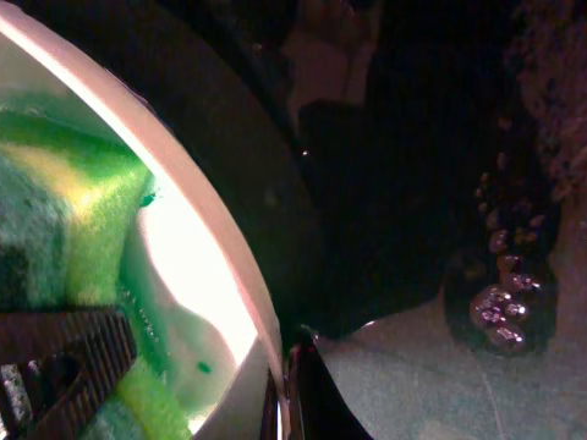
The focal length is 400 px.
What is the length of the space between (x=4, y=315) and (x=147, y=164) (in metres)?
0.037

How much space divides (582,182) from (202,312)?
0.272ft

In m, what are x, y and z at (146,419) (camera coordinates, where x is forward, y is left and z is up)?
(0.093, 0.035, -0.048)

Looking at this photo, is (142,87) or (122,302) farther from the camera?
(122,302)

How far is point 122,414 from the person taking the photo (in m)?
0.089

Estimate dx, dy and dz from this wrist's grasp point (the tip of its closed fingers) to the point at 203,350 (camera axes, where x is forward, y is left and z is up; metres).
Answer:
(0.011, 0.020, -0.001)

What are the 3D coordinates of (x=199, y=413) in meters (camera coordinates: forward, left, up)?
(0.120, 0.029, -0.059)

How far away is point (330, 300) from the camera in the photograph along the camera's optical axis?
87mm

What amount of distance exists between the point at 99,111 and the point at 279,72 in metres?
0.036

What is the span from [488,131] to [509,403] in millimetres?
62

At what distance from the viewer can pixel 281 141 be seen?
2.86 inches

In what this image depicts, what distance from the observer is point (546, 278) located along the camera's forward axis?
0.074 m

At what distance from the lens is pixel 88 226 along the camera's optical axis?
0.255 ft

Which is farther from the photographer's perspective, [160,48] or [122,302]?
[122,302]

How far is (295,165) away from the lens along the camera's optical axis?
0.074 metres

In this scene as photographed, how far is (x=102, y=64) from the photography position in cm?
7.5

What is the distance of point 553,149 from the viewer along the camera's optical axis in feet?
0.211

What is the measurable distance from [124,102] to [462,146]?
0.206ft

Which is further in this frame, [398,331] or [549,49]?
[398,331]

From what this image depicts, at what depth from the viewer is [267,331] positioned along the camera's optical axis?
8.2cm

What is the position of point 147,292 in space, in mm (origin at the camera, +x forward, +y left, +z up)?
(103, 39, -19)

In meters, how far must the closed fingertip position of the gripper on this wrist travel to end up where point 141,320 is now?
0.041

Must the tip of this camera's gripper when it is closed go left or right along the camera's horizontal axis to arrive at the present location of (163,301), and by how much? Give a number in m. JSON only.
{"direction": "left", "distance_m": 0.030}
